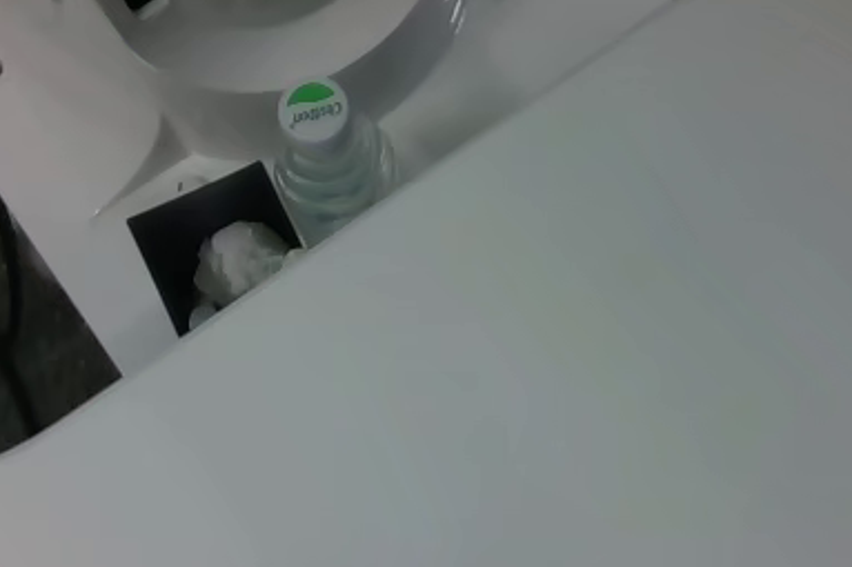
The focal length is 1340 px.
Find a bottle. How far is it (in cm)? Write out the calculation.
Position in the image: (334, 170)
Opposite edges: (276, 178), (382, 131)
Size in the image = √((382 - 276)² + (178 - 131)²) = 116 px
True size ≈ 5.2 cm
Depth = focal length × true size / size in the image = 1340 × 5.2 / 116 = 60.1 cm
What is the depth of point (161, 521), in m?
0.221
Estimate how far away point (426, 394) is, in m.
0.224
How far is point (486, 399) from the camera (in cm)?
22.4
